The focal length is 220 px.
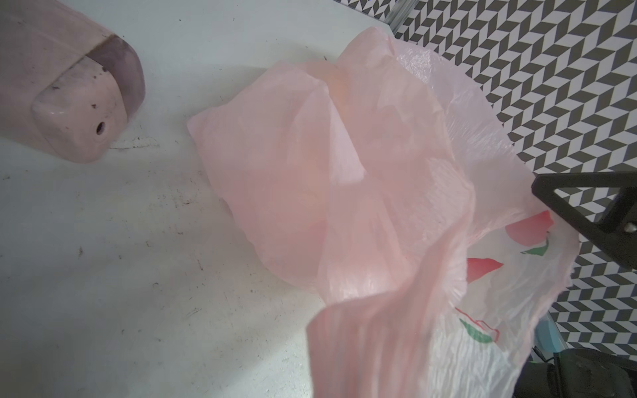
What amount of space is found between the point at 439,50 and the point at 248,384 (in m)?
0.744

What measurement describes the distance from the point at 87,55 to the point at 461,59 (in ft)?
2.205

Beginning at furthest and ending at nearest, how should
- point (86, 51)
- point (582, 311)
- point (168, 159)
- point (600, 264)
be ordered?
point (582, 311), point (600, 264), point (168, 159), point (86, 51)

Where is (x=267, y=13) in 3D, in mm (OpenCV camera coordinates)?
(-112, -286, 333)

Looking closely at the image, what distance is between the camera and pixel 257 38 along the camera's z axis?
0.993 ft

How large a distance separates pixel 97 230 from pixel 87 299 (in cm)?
4.3

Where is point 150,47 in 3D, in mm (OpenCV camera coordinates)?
(-187, -155, 217)

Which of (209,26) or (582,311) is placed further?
(582,311)

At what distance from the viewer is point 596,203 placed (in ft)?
1.518

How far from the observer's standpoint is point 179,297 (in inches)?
6.63

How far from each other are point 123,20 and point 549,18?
0.679 metres

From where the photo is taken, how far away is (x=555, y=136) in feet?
1.568

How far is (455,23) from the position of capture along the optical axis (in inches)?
21.31

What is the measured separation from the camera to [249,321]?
0.623 feet

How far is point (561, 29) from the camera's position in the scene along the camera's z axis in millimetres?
430

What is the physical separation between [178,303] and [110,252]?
0.056 metres

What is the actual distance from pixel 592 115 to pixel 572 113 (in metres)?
0.029

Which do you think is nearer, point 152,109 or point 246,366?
point 246,366

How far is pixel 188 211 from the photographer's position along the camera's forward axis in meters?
0.190

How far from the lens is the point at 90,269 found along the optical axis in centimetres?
14.7

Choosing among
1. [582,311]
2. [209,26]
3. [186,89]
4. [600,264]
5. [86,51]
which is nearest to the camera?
[86,51]

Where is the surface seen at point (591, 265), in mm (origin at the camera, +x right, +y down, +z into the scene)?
(554, 98, 494)

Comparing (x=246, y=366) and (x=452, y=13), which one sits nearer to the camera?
(x=246, y=366)
